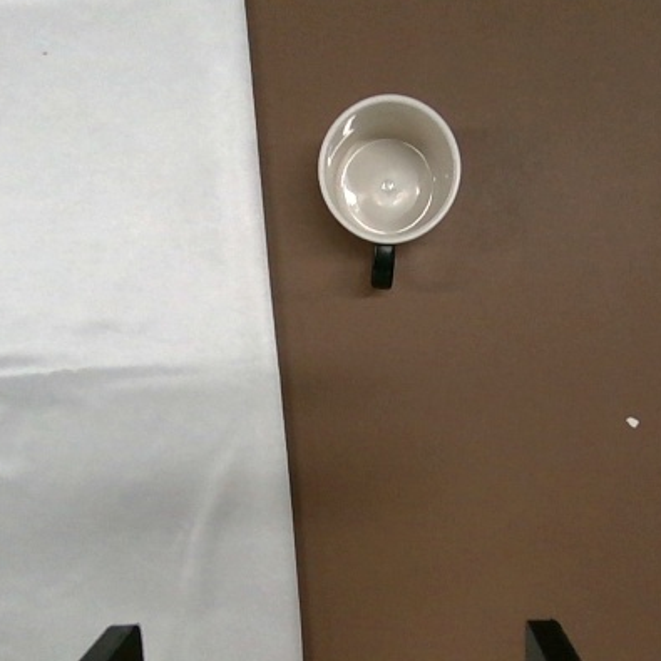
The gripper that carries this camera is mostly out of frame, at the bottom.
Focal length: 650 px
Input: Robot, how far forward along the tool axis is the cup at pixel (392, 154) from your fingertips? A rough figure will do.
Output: It's 0.37 meters.
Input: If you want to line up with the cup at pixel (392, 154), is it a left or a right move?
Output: Going by the photo, right.
